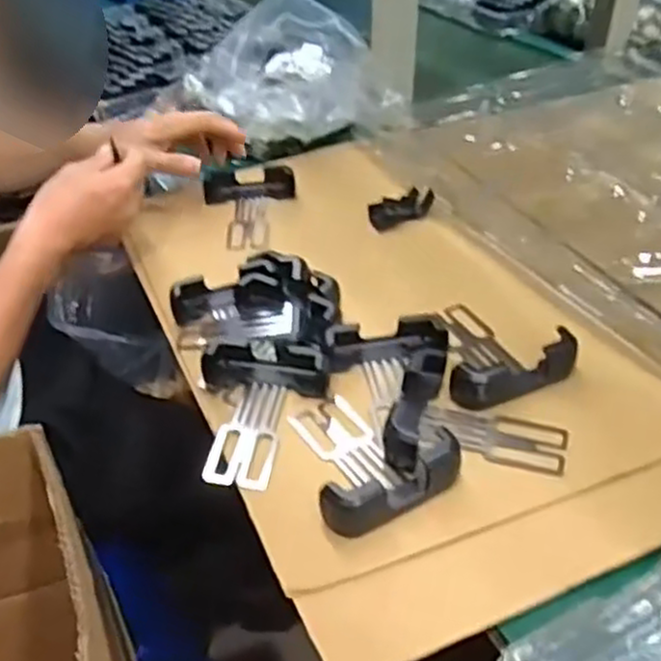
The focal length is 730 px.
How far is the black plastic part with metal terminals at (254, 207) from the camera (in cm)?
76.1
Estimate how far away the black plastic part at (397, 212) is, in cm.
72.4
